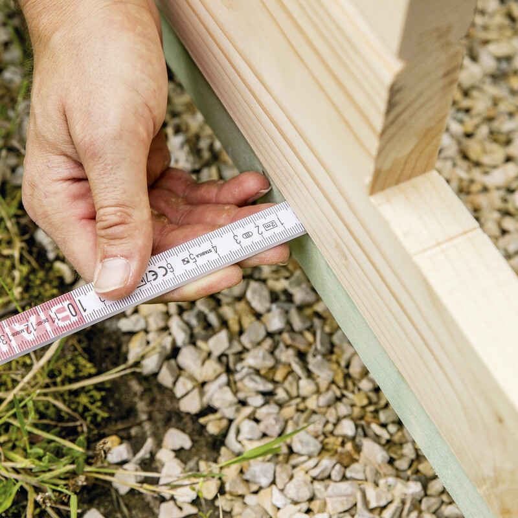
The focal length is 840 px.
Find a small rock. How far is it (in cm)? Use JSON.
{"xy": [298, 490], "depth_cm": 42.3}
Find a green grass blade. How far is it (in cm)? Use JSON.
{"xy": [262, 449], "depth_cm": 40.1}
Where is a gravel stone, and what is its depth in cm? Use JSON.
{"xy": [191, 360], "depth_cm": 46.3}
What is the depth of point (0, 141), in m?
0.536
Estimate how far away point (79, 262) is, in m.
0.407
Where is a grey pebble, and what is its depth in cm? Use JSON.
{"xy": [305, 444], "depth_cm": 43.5}
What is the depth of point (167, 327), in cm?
48.0
